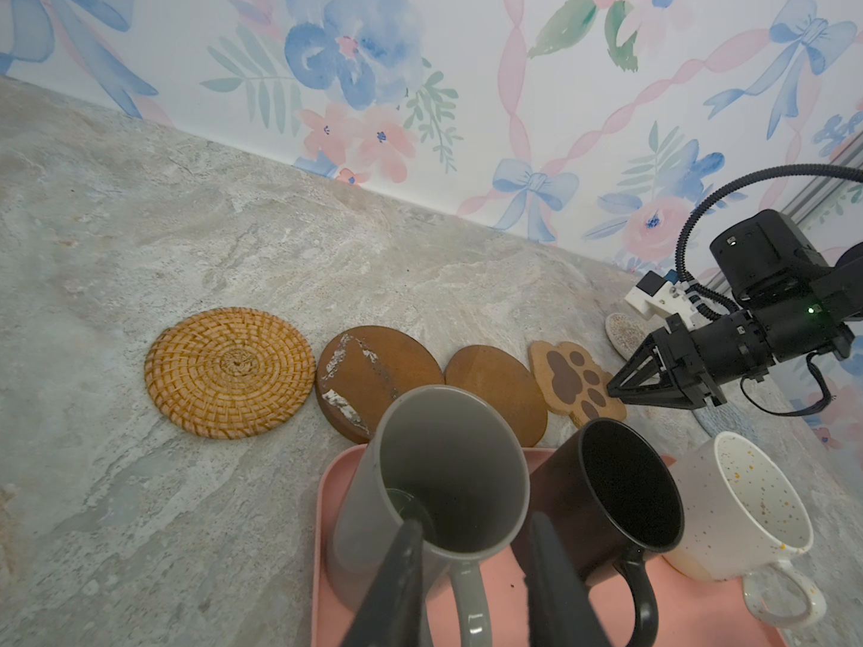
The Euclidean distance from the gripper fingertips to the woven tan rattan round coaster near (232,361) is 0.265 meters.
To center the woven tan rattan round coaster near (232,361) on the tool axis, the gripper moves 0.170 meters left and 0.076 meters down.
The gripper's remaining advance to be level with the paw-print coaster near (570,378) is 0.308 meters.
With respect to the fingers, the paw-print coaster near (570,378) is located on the right.
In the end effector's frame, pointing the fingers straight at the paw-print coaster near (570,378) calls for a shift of 0.119 meters right and 0.179 meters down.
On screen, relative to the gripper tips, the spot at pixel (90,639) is lower.
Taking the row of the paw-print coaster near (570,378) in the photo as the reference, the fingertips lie below it.
